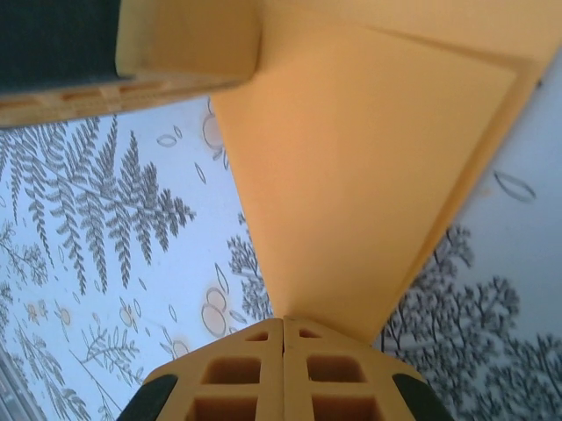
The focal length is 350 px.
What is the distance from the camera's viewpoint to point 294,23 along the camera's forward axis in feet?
0.259

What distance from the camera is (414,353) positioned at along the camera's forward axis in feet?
0.252

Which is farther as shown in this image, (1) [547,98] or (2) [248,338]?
(2) [248,338]

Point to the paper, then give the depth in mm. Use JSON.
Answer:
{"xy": [370, 167], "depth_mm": 75}

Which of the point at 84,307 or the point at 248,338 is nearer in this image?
the point at 248,338

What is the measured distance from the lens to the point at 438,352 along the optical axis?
2.91 inches

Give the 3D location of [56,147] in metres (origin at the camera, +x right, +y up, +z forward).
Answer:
(-0.101, 0.028, 0.154)

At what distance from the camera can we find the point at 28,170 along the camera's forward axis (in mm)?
174

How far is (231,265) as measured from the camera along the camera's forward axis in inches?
4.11

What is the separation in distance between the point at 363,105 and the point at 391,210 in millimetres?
23

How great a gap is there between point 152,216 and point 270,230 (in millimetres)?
52

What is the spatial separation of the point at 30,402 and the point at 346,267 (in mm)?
252

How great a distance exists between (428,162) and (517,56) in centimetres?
2.2

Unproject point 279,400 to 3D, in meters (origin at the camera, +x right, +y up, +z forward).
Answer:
(0.000, -0.031, 0.057)

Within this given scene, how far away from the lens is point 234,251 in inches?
4.04

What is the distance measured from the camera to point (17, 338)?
0.219 metres

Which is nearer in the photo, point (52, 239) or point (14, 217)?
point (52, 239)

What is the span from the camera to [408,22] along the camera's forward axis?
0.219ft
